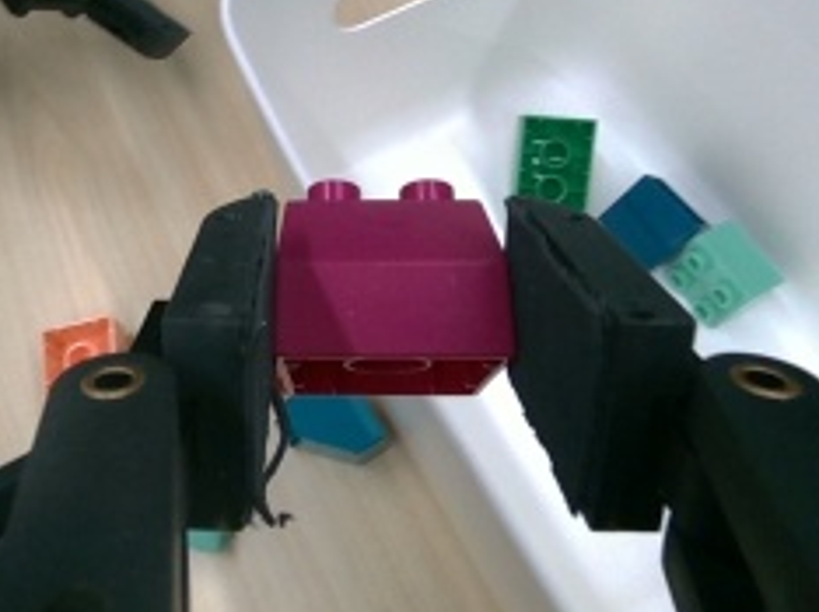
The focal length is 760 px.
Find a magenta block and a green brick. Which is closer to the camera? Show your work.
Magenta block: at (390, 271), depth ~ 10.2 cm
Green brick: at (554, 159), depth ~ 33.4 cm
Depths: 10.2 < 33.4
Closer to the camera: magenta block
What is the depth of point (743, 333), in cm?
31.6
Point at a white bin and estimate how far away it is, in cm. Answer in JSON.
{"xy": [687, 15], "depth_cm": 29.9}
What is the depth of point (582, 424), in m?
0.08
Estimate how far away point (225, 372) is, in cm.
7.4
